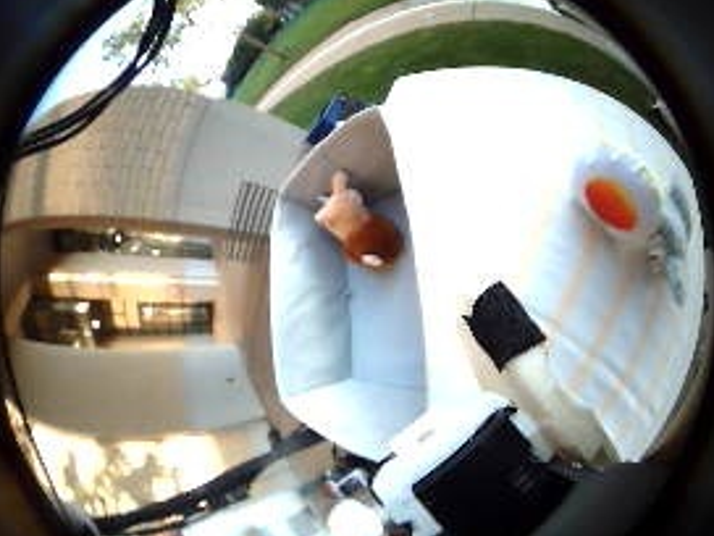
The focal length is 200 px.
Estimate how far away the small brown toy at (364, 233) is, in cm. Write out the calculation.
Actual size ≈ 13.0 cm
Edge pixels: (332, 198), (390, 262)
Apparent size = √((390 - 332)² + (262 - 198)²) = 86 px
Distance = focal length × actual size / apparent size = 200 × 13.0 / 86 = 30.2 cm
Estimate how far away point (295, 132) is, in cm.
111.3
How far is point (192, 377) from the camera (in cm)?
277.5
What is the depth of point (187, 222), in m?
0.967
